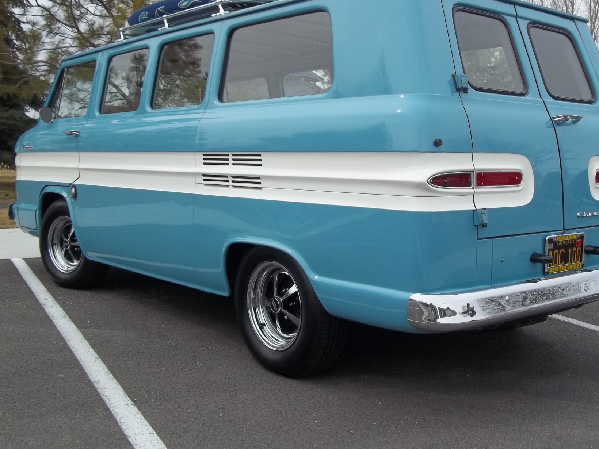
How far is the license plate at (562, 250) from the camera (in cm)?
291.0
